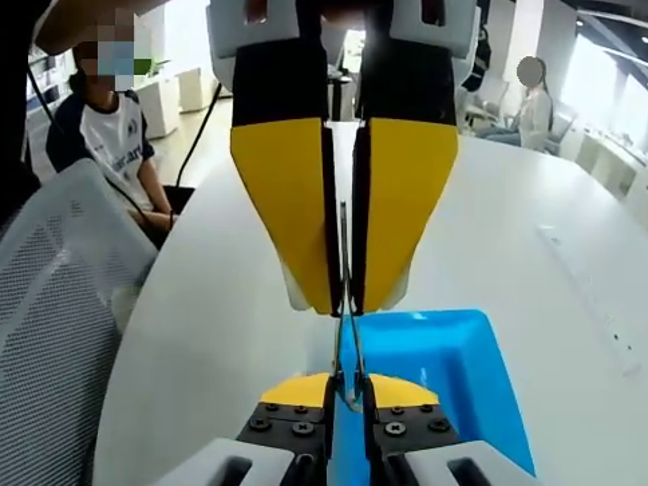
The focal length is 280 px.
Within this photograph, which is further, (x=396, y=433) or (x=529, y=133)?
(x=529, y=133)

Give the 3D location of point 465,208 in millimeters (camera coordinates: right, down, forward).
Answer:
(226, -57, 413)

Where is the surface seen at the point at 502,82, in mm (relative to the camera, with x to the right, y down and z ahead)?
(2068, -1957, 2480)

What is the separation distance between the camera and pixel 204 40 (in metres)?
3.15

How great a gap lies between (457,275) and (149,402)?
345 mm

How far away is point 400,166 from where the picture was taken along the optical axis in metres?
0.06

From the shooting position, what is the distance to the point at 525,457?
0.11 m

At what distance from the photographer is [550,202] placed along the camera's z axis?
1.495 feet

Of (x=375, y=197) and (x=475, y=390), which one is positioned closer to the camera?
(x=375, y=197)

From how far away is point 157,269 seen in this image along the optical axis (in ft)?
0.98

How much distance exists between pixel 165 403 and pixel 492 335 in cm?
27.1

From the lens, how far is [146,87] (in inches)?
88.71

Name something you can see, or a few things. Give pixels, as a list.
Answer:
- thin tweezers [344,303]

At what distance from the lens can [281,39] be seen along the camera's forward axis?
55mm

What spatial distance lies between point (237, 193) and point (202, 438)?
34.5 cm

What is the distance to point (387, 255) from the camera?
0.06m

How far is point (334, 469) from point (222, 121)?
3.52m

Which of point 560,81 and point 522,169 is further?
point 560,81
